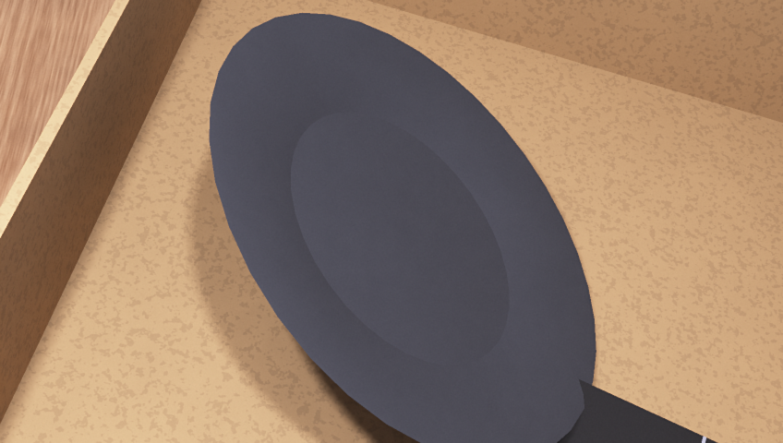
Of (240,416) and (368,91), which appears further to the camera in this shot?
(368,91)

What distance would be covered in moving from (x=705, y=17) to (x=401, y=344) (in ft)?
1.02

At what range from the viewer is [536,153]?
0.70 m

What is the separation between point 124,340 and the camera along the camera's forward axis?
1.826 ft

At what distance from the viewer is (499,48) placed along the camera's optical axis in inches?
29.52

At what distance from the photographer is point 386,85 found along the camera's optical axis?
612 millimetres

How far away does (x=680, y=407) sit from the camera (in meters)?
0.60

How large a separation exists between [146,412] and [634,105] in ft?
1.18

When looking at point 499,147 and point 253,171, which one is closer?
point 253,171

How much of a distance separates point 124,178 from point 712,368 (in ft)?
1.02

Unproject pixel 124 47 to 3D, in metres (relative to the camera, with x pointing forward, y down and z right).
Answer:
(0.547, -0.077, -0.118)

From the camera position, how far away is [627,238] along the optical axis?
2.191ft

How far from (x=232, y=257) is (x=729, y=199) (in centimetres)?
29.2

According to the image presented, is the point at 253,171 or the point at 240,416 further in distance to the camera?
the point at 240,416

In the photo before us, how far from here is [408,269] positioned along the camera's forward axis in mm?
558

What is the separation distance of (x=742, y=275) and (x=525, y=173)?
132mm

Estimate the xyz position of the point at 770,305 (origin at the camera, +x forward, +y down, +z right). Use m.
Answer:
(0.658, 0.045, 0.202)

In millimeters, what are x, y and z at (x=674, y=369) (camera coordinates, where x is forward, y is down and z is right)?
(615, 74, 141)

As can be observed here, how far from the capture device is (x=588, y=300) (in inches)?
24.69

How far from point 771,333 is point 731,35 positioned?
185 mm

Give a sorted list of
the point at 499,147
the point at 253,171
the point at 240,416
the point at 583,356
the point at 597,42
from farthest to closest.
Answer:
the point at 597,42 > the point at 499,147 > the point at 583,356 > the point at 240,416 > the point at 253,171

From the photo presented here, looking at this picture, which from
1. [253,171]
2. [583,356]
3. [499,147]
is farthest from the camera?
[499,147]

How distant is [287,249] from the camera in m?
0.50
